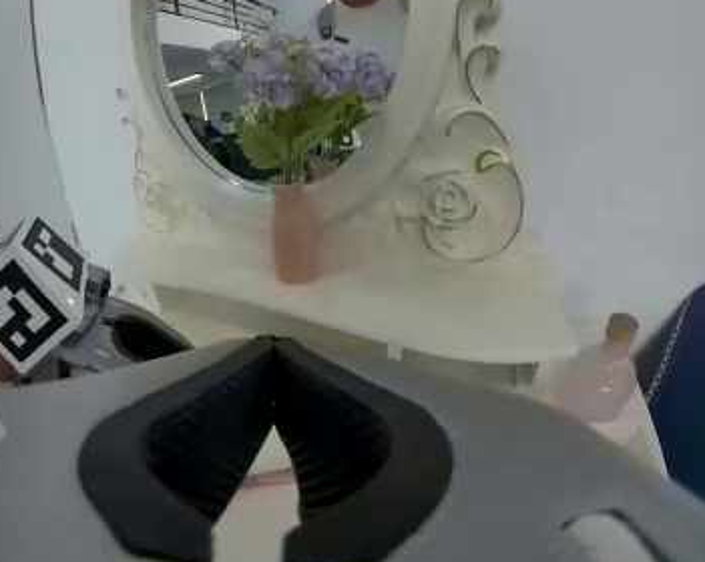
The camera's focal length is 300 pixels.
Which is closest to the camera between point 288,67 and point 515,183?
point 288,67
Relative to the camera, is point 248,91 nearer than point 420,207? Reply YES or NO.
YES
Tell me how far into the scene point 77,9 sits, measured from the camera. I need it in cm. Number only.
31.9
